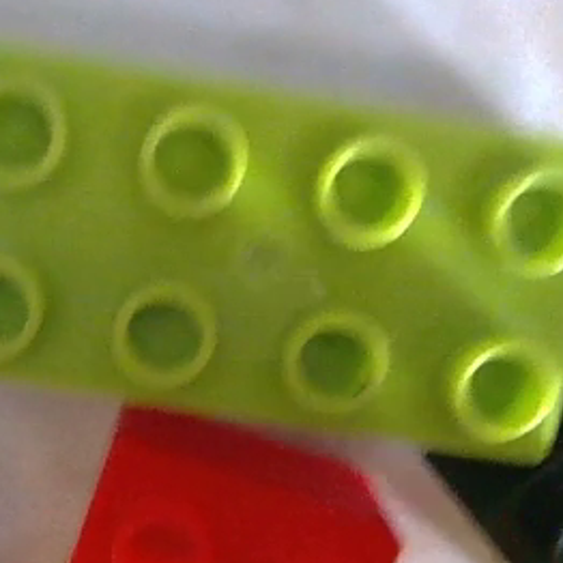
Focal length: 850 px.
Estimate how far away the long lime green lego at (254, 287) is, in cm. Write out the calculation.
Physical size ≈ 3.0 cm
Edge pixels: (233, 416), (286, 95)
Size in pixels = √((286 - 233)² + (416 - 95)²) = 325 px
Distance from the camera = focal length · physical size / size in pixels = 850 · 3.0 / 325 = 7.8 cm
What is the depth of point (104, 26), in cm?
9.5
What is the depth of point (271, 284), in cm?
7.9
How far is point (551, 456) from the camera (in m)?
0.089
